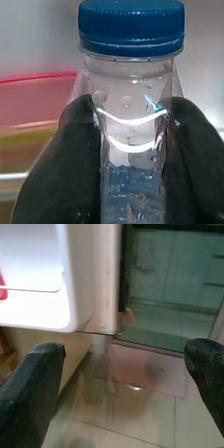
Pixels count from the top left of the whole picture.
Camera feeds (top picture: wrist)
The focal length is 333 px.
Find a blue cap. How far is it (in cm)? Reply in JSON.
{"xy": [132, 24], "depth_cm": 7.6}
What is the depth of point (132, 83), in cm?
8.4
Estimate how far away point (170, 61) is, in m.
0.086
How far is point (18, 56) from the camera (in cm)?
29.2
